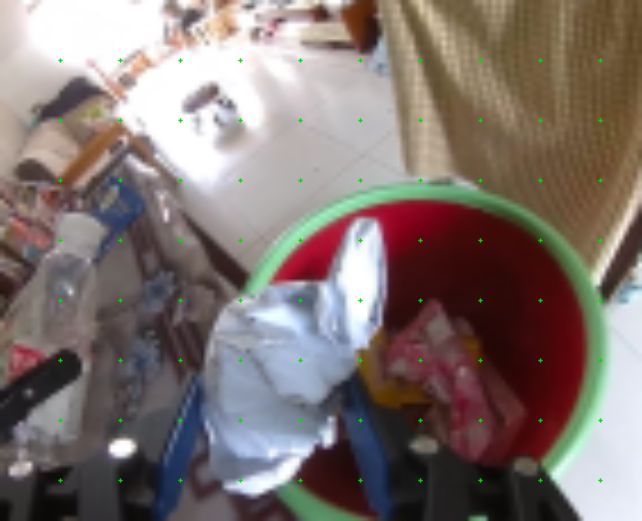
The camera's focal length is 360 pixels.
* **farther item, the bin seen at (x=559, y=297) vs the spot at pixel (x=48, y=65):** The spot at pixel (x=48, y=65)
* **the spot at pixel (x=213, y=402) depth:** 0.10 metres
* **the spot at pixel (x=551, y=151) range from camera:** 0.34 metres
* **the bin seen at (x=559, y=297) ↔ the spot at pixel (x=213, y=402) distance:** 0.22 metres
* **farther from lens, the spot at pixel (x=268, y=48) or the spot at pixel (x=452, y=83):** The spot at pixel (x=268, y=48)
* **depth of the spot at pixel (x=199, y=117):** 2.45 metres
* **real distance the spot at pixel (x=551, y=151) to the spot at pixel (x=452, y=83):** 0.15 metres
